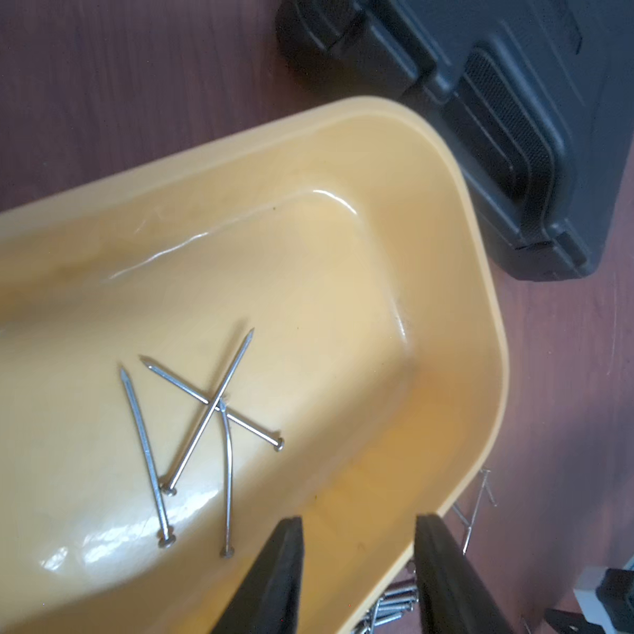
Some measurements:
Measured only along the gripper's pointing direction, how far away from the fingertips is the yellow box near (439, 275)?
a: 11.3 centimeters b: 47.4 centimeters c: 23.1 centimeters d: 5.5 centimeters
a
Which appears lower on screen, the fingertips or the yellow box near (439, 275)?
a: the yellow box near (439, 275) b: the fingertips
b
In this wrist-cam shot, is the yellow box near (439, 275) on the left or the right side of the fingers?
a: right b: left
a
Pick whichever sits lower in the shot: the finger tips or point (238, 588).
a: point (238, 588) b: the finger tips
a
